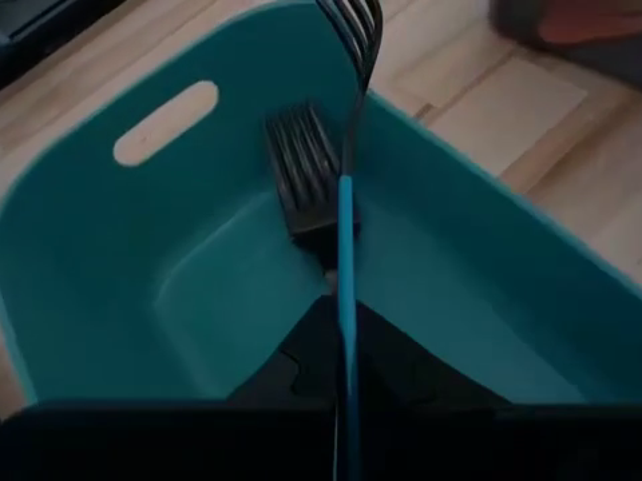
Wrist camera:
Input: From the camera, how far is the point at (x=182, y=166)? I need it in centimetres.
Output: I'd say 18.0 cm.
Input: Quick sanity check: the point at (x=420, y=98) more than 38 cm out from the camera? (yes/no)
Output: No
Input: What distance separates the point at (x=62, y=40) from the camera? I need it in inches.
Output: Estimated at 11.8 in.
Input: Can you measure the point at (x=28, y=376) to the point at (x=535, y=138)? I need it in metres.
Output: Looks like 0.215 m.
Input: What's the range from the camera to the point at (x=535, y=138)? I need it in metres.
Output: About 0.203 m.
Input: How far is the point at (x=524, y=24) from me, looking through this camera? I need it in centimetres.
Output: 22.6 cm, roughly.
